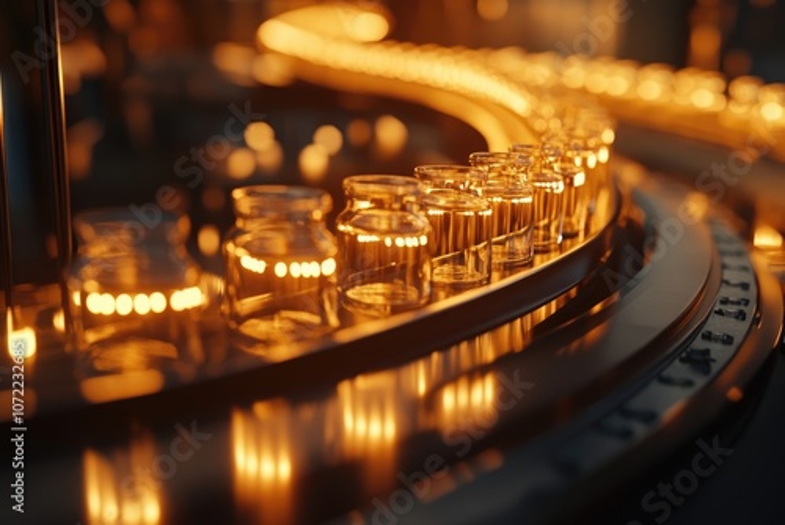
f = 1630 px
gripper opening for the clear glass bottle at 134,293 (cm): 6.4
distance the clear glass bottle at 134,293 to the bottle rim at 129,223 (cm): 3.5
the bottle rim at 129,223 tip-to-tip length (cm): 5.5
